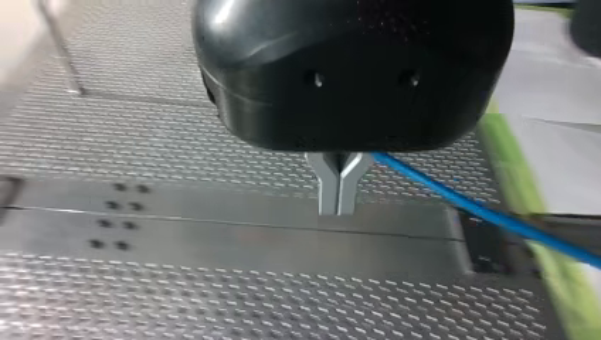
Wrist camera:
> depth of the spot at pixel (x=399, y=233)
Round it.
Depth: 55cm.
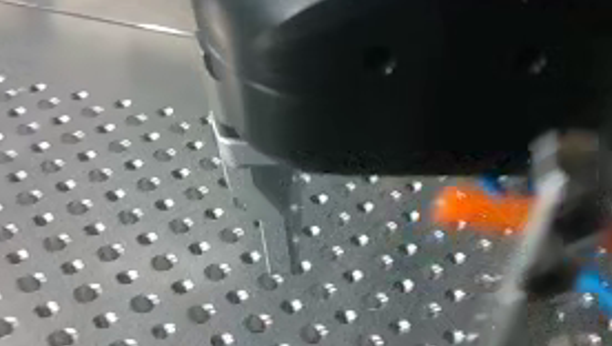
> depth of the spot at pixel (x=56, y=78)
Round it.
Depth: 34cm.
